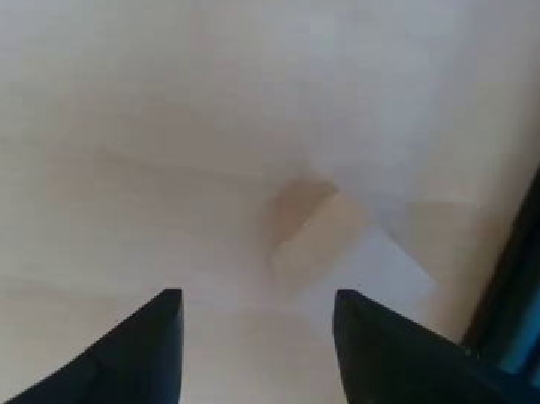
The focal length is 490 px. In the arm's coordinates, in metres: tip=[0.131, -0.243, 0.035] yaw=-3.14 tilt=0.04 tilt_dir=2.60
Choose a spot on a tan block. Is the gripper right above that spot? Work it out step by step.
Tan block: pixel (319, 223)
Where the gripper would land: (245, 244)
Error right in the picture ≈ 0.021 m
Error up in the picture ≈ 0.008 m
Picture right, in the arm's axes = (cos(yaw), sin(yaw)) = (cos(-3.14), sin(-3.14)) = (-1.000, -0.002)
Picture up, in the arm's axes = (-sin(yaw), cos(yaw)) = (0.002, -1.000)
Move = error right · picture right + error up · picture up = 0.021 · (-1.000, -0.002) + 0.008 · (0.002, -1.000) = (-0.021, -0.008) m
Goal = tip + move = (0.131, -0.243) + (-0.021, -0.008) = (0.110, -0.251) m
Distance to move = √((-0.021)² + (-0.008)²) = 0.022 m
Lined up (within 0.02 m)? 0.022 ≥ 0.02, so no
